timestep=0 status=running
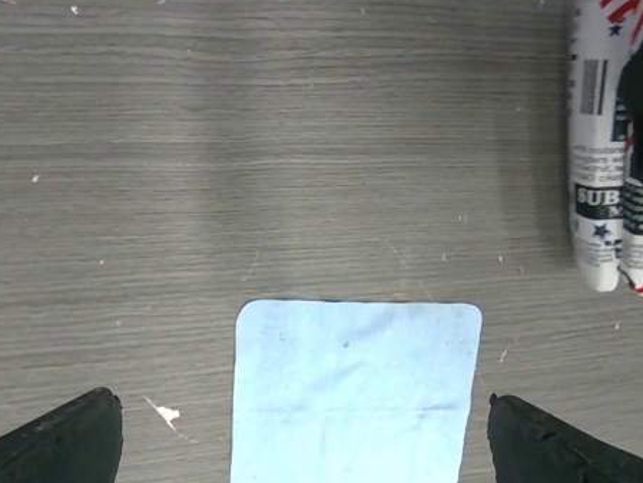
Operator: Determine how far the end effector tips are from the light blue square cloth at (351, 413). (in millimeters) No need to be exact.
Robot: About 197 mm.
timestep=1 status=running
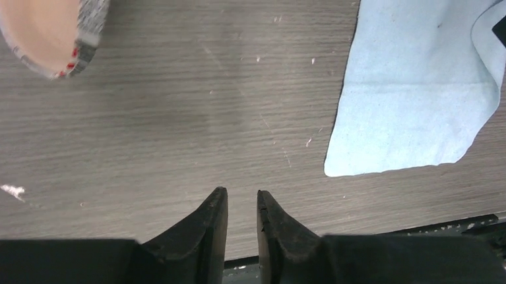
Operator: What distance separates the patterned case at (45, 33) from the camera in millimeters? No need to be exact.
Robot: That's 118 mm.
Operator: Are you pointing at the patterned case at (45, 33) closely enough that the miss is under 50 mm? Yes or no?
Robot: No
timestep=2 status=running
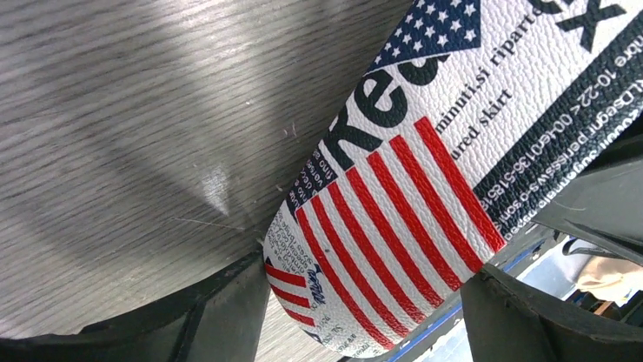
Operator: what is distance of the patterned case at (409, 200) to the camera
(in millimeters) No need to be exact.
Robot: 90 mm.
